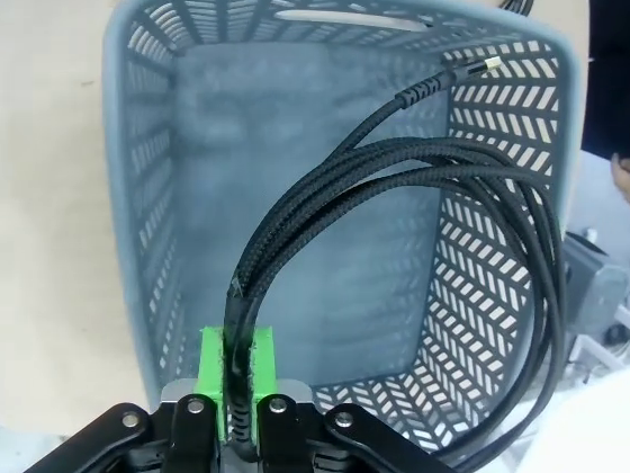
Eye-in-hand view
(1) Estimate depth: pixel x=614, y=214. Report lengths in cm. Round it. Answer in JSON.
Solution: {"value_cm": 151}
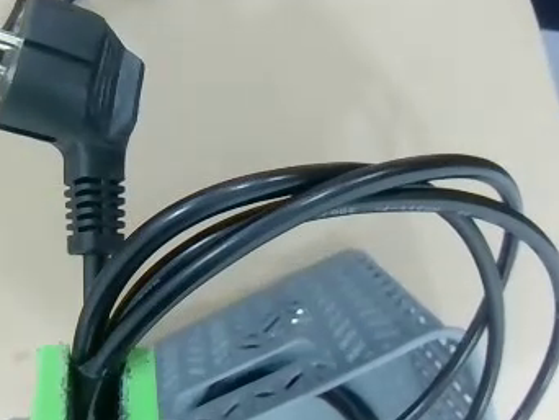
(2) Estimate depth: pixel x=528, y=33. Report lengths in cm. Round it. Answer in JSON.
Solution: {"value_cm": 37}
